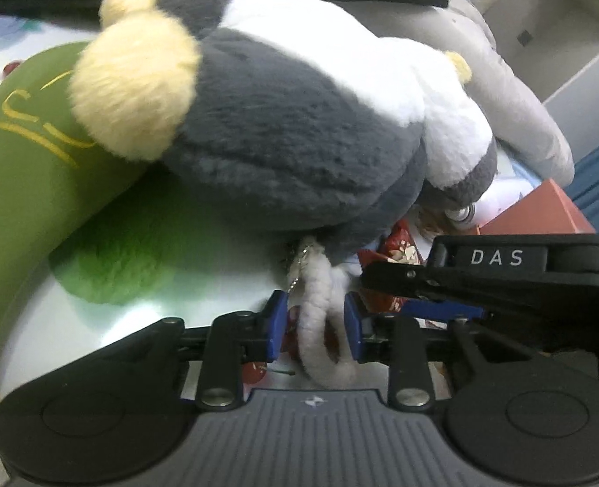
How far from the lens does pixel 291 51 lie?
11.3cm

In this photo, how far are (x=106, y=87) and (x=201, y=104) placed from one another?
3.0 cm

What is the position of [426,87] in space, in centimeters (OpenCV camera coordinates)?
(8.3, -10.2, 18.8)

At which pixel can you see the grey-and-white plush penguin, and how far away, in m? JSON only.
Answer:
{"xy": [282, 131], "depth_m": 0.103}

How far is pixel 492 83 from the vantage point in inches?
15.31

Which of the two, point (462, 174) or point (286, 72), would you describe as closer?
point (286, 72)

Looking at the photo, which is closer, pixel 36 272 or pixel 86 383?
pixel 86 383

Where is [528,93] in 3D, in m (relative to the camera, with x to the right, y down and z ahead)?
(0.437, -0.282, 0.472)

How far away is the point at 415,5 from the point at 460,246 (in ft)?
1.049

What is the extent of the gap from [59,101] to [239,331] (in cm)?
11.7

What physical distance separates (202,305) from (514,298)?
13.5 centimetres

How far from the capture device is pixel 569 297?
3.22 inches

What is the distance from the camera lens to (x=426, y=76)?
189 millimetres

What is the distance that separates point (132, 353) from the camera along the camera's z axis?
80 millimetres

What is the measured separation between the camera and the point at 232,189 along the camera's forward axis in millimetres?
106

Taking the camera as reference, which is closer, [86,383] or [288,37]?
[86,383]

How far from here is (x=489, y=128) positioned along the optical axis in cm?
21.9

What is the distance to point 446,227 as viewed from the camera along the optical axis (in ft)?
1.009
